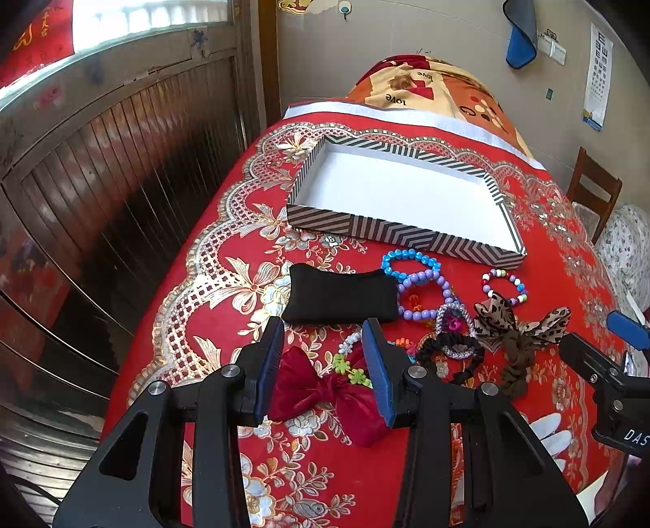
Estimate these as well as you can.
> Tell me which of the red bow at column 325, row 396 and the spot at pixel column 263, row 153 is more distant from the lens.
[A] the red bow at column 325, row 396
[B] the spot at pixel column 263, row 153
[B]
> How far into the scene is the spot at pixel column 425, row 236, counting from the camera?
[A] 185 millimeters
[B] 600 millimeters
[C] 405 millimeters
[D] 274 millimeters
[D]
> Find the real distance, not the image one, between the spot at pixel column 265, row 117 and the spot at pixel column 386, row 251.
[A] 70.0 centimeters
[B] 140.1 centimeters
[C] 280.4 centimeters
[A]
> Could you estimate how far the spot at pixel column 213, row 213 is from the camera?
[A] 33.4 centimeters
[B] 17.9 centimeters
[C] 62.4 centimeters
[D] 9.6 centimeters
[A]
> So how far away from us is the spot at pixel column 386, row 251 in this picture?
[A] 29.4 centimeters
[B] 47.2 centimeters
[A]
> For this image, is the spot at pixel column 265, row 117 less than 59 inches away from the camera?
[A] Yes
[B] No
[A]
